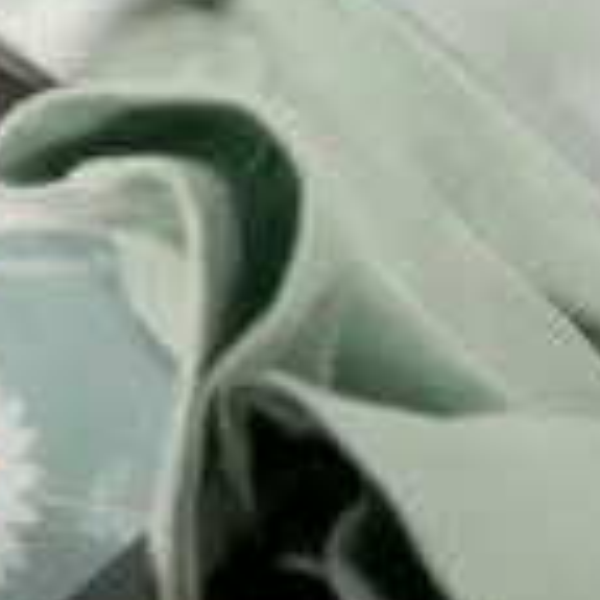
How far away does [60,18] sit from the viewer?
0.601 m

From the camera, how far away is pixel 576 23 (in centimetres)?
43.6

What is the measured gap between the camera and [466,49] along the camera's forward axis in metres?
0.461

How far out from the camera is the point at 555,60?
0.439 m

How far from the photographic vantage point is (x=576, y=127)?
0.433 meters

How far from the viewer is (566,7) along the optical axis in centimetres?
43.8
